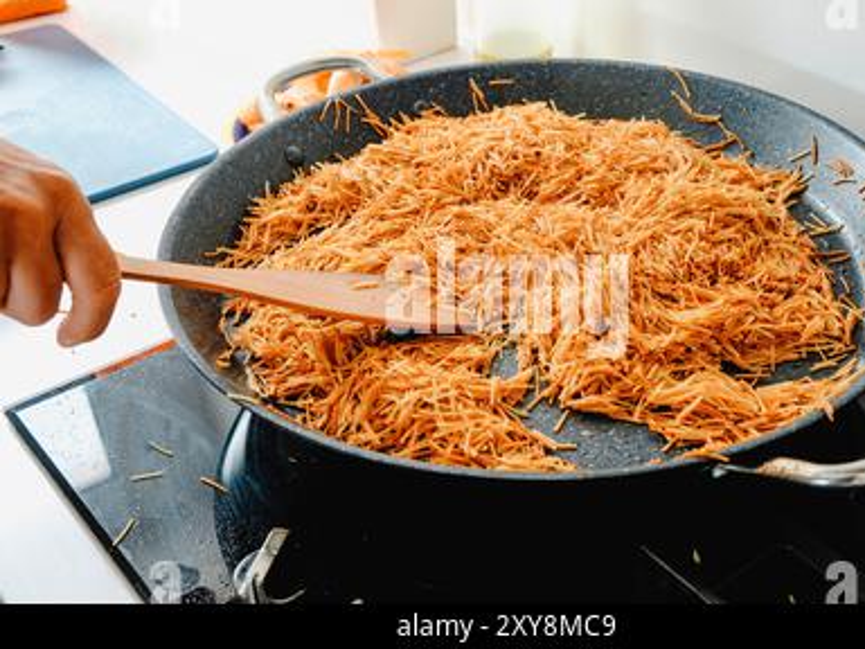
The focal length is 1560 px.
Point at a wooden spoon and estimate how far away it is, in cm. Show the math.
Location: (302, 291)
Edge pixels: (122, 264), (469, 318)
Size in the image = √((469 − 122)² + (318 − 264)²) = 351 px
Actual size ≈ 16.2 cm
Depth = focal length × actual size / size in the image = 1560 × 16.2 / 351 = 72.0 cm
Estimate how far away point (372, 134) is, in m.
0.89
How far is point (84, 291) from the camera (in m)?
0.66
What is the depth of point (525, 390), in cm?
72.7
